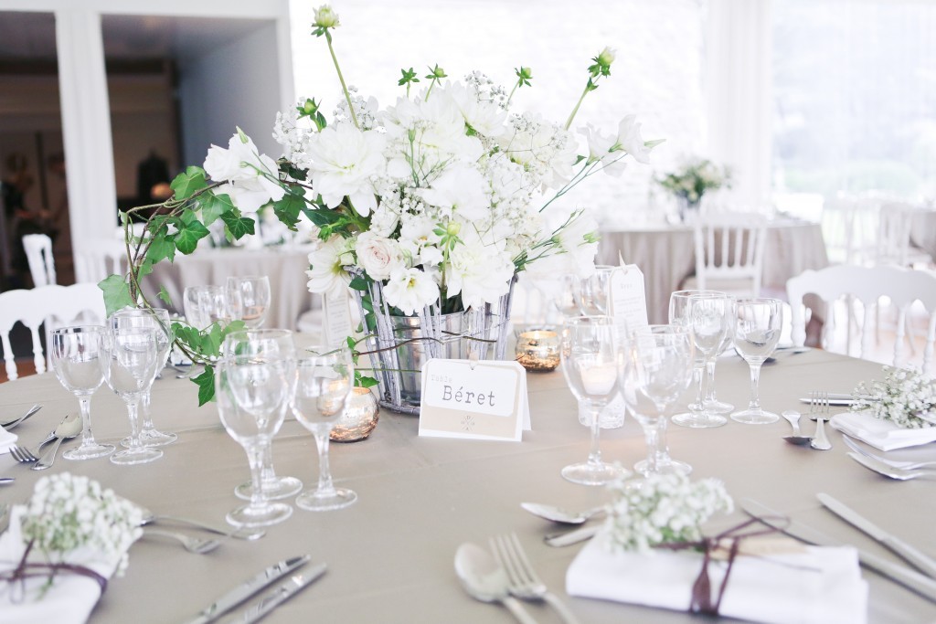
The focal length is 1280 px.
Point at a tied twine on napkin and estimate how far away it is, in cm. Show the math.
Position in the image: (707, 556)
Edge pixels: (689, 610), (757, 516)
Apparent span = sqrt((757 - 689)**2 + (610 - 516)**2) = 116 px
Physical span ~ 9.2 cm
Distance = focal length * physical span / apparent span = 1280 * 9.2 / 116 = 101.5 cm
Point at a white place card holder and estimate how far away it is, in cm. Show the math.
Position in the image: (473, 399)
Edge pixels: (422, 396), (529, 403)
Apparent span = sqrt((529 - 422)**2 + (403 - 396)**2) = 107 px
Physical span ~ 11.6 cm
Distance = focal length * physical span / apparent span = 1280 * 11.6 / 107 = 138.8 cm
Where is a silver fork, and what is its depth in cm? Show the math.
Position in the image: (820, 419)
Edge pixels: (818, 392), (821, 450)
Apparent span = sqrt((821 - 818)**2 + (450 - 392)**2) = 58 px
Physical span ~ 6.6 cm
Distance = focal length * physical span / apparent span = 1280 * 6.6 / 58 = 145.7 cm
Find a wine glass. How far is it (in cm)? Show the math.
Position in the image: (591, 387)
Edge pixels: (588, 316), (595, 484)
Apparent span = sqrt((595 - 588)**2 + (484 - 316)**2) = 168 px
Physical span ~ 16.4 cm
Distance = focal length * physical span / apparent span = 1280 * 16.4 / 168 = 125.0 cm
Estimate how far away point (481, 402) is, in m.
1.385
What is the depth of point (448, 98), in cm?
134.1
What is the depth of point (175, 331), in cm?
140.4
